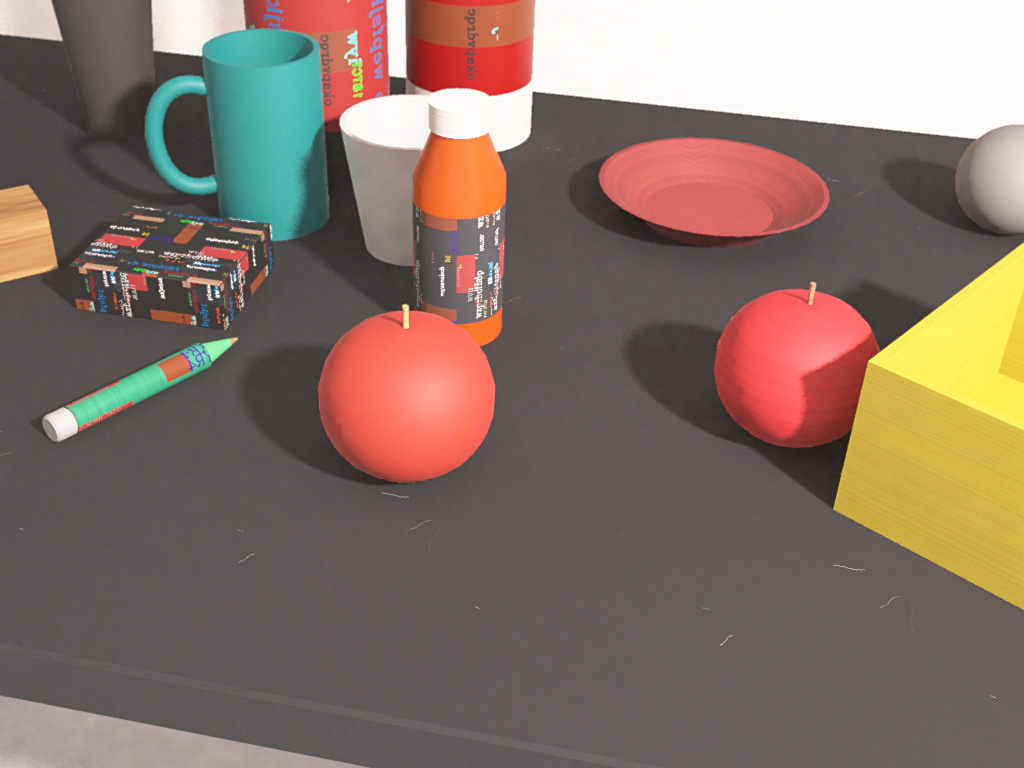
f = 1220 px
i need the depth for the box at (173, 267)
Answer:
That's 25.0 inches.
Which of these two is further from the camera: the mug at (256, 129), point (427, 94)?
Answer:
The farther one is point (427, 94).
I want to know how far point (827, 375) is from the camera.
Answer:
Looks like 20.7 inches.
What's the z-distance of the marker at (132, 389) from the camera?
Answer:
The camera is 22.5 inches from the marker at (132, 389).
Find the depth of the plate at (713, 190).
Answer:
31.0 inches.
